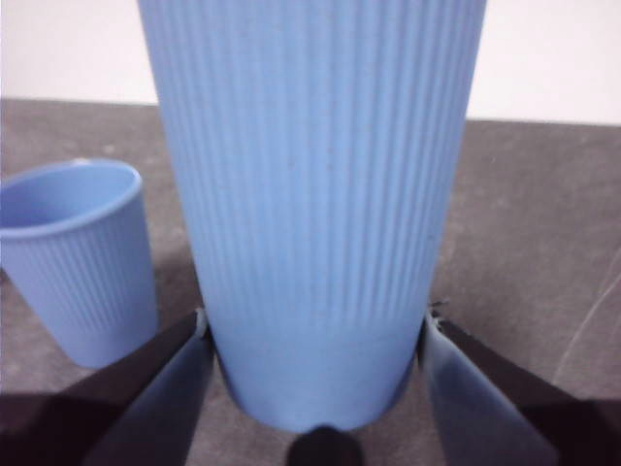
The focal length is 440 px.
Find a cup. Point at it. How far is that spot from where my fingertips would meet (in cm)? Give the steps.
Where the fingertips would meet: pixel (317, 315), depth: about 13.4 cm
Cup: pixel (76, 256), depth: about 21.3 cm
Ahead = object depth - fingertip depth = 21.3 - 13.4 = 7.9 cm
Right of the fingertips: about -11.7 cm
Down from the fingertips: about -1.4 cm
Distance = sqrt(ahead^2 + right^2 + down^2) = sqrt(7.9^2 + (-11.7)^2 + (-1.4)^2) = 14.2 cm
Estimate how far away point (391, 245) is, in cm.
8.2
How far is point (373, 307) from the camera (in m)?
0.090
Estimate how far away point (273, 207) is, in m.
0.075
